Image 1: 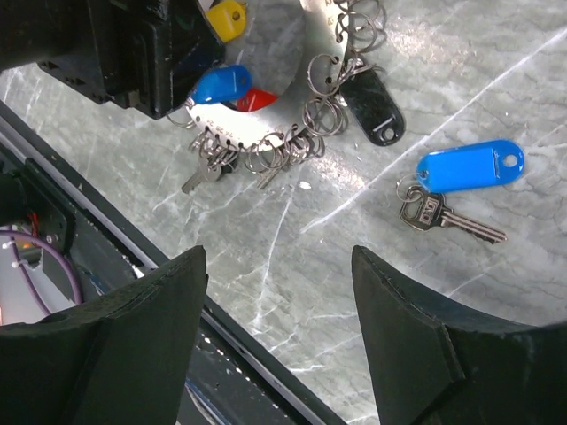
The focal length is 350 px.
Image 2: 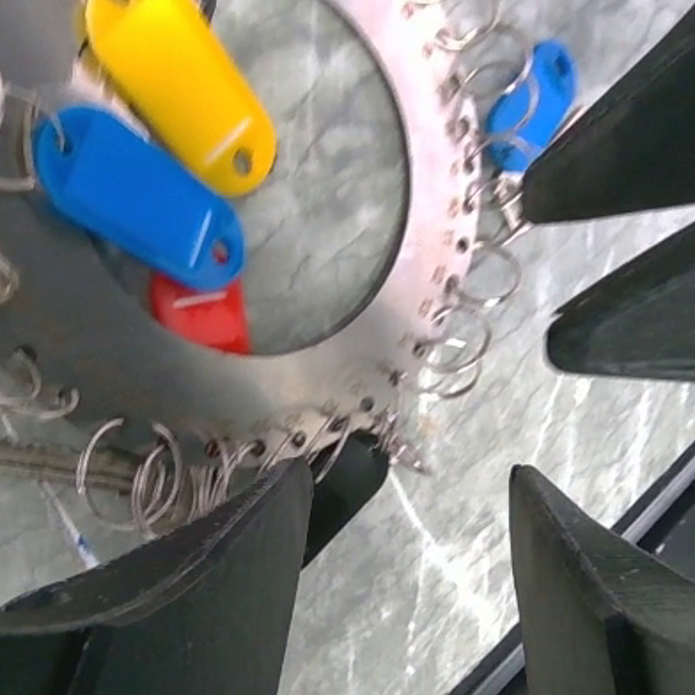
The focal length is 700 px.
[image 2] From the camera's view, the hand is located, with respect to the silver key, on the right.
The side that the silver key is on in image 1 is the right.
